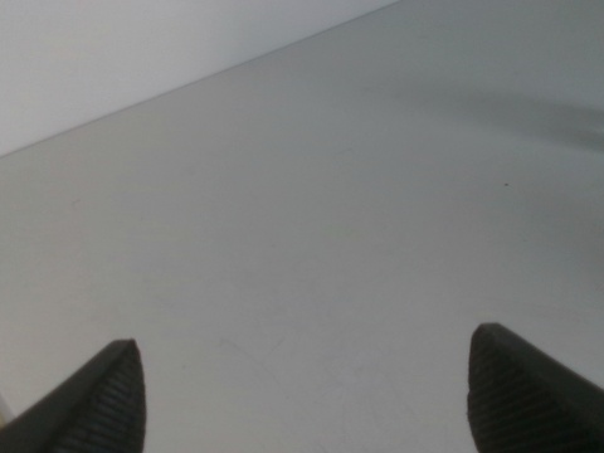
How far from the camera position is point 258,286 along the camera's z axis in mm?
477

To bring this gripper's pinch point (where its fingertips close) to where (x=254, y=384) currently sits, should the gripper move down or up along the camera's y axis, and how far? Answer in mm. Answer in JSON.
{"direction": "down", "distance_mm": 84}

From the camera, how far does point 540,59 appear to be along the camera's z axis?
0.673 meters

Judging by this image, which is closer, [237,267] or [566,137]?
[237,267]

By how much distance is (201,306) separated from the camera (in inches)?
18.38

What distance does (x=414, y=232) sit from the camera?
1.658 ft

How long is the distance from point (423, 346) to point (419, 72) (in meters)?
0.372

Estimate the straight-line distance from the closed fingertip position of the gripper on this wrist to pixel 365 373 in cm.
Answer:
30.8

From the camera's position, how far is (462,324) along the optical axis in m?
0.438

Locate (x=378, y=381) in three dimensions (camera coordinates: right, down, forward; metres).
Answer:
(0.054, 0.111, 0.410)

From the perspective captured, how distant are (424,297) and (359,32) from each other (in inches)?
16.96

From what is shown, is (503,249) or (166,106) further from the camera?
(166,106)

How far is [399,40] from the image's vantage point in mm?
730

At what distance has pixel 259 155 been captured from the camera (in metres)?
0.594

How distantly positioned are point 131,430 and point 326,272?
37.6cm

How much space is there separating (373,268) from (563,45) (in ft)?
1.353

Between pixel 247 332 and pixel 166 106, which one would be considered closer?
pixel 247 332

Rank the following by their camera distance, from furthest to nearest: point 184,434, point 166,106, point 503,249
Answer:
point 166,106
point 503,249
point 184,434

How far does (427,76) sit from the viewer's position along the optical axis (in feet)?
2.196

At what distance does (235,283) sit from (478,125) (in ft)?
1.015

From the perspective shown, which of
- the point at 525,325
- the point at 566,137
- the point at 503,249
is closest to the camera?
the point at 525,325

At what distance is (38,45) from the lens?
565 millimetres

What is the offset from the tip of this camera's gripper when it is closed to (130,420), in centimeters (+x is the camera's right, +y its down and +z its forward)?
(-3.4, 0.6, -1.2)

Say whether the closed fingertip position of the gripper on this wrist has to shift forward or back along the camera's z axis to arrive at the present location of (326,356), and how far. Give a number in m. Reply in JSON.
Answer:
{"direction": "forward", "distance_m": 0.307}

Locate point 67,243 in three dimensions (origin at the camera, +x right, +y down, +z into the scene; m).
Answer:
(-0.218, 0.016, 0.527)

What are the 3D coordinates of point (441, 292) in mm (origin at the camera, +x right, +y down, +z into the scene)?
(111, 53, 458)

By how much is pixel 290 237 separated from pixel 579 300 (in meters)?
0.238
